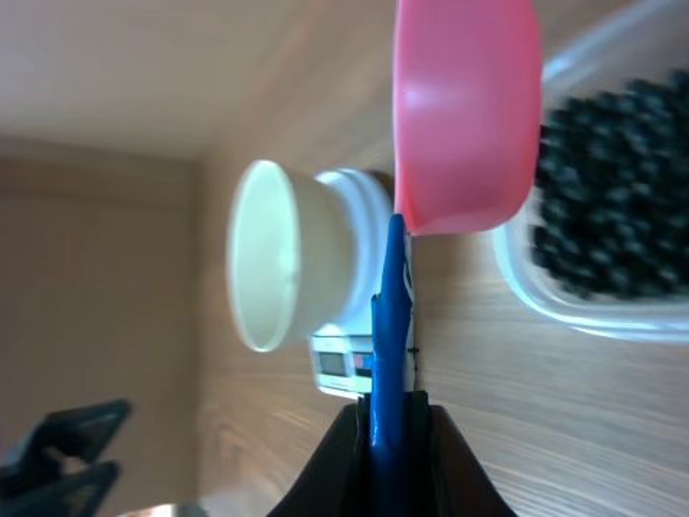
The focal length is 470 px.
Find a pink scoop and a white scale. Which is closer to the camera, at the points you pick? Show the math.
Pink scoop: at (467, 95), depth ≈ 10.4 cm
White scale: at (342, 339), depth ≈ 45.0 cm
Depths: 10.4 < 45.0
Closer: pink scoop
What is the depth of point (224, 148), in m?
0.894
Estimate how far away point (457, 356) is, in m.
0.350
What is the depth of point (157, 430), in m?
1.025
